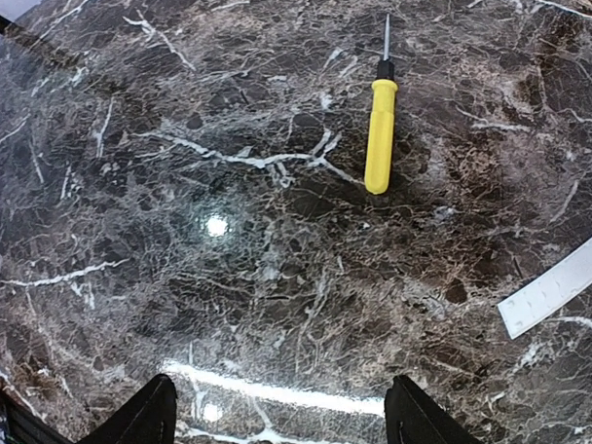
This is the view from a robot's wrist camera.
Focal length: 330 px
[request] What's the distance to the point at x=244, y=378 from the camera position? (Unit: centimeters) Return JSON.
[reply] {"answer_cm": 23.7}
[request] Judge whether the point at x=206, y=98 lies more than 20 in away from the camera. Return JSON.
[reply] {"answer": false}
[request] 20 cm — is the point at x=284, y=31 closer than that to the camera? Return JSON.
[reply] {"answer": false}
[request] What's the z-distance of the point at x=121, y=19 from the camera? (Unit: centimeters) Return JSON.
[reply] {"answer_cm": 32.4}
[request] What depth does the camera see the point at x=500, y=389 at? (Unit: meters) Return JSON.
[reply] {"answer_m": 0.189}
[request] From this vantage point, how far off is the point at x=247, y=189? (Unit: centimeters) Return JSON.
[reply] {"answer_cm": 25.3}
